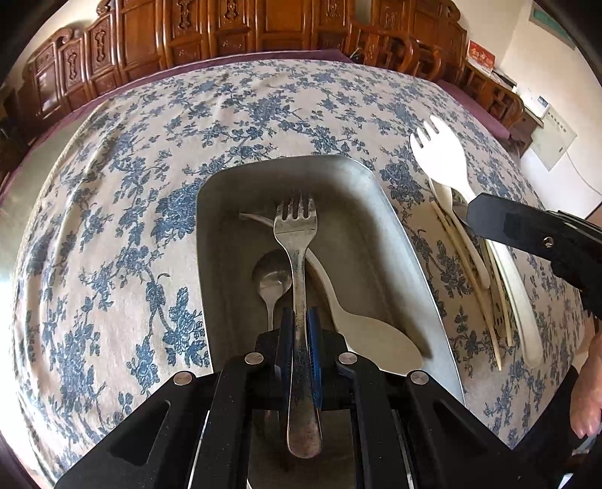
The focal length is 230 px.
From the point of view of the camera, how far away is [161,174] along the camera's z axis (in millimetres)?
211

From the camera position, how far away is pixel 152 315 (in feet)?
0.482

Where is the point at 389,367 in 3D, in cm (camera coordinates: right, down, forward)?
(5.7, 7.2, 13.0)

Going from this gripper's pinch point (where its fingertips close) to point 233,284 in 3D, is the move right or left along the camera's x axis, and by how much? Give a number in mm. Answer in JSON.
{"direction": "left", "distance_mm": 49}

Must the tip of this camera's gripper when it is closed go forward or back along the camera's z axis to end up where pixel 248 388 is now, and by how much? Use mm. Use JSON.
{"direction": "back", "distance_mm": 64}

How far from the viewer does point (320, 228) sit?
0.190 meters

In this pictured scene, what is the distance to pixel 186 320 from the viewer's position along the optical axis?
14.9 centimetres

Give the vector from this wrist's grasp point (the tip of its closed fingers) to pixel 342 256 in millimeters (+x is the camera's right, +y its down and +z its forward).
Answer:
(33, -34, 51)

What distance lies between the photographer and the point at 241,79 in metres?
0.334

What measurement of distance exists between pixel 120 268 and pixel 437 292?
0.921 ft

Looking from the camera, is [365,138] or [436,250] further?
[365,138]

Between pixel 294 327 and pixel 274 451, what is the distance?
0.093 meters

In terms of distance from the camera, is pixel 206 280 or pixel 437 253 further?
pixel 437 253

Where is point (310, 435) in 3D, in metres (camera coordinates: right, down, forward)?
(0.004, 0.074, 0.075)

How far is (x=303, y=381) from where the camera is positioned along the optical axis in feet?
0.301

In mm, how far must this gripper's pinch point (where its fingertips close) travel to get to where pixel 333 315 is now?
26

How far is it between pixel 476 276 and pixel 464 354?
0.083 meters

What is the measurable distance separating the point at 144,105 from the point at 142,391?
1.506 feet

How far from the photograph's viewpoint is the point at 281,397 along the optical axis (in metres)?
0.067

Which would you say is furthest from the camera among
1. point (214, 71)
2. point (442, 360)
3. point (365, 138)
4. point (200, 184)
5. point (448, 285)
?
point (214, 71)

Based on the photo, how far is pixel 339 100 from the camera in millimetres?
309

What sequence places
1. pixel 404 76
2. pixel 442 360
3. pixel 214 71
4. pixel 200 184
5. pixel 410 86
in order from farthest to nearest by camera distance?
pixel 404 76, pixel 410 86, pixel 214 71, pixel 200 184, pixel 442 360

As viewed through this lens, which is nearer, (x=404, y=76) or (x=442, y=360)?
(x=442, y=360)

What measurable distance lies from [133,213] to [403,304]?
25.5 centimetres

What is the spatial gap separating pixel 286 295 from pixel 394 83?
551 millimetres

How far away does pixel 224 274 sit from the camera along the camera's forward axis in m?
0.161

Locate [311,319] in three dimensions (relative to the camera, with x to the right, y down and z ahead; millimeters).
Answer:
(5, 30, 106)
